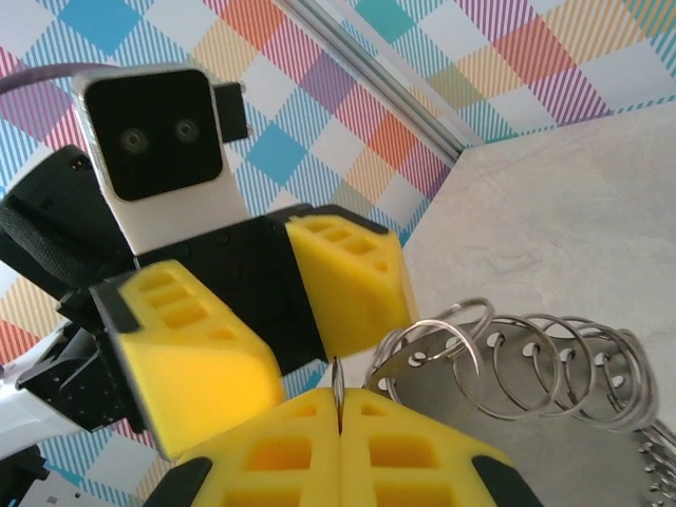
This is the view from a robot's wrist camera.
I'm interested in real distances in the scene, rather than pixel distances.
Prompt: Distance from the point at (562, 18) to the point at (226, 231)?
Response: Roughly 21.7 in in a straight line.

Prompt: Need depth of the point at (531, 233) from the camera.
Response: I'd estimate 21.7 in.

Prompt: Give me the range from the camera to the point at (226, 231).
Response: Roughly 6.5 in.

